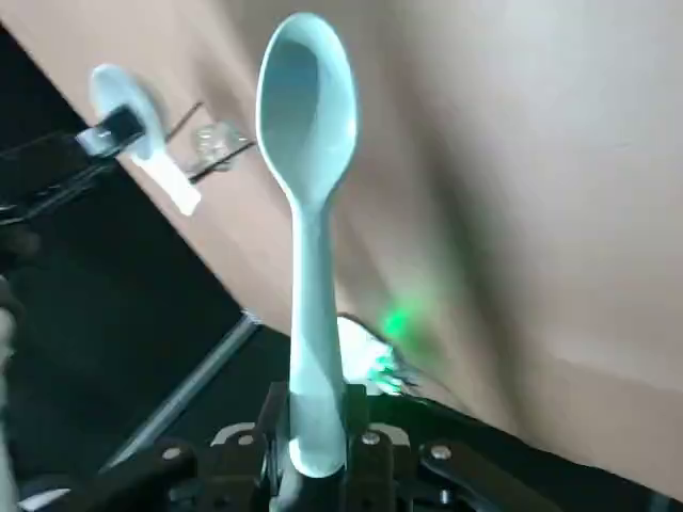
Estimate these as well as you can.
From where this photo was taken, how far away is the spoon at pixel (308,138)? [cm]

15.8 centimeters

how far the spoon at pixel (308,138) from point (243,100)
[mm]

462 millimeters

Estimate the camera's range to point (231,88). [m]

0.568 meters

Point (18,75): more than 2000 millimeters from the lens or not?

no

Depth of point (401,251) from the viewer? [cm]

59.5 centimeters

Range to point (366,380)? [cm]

88.3 centimeters

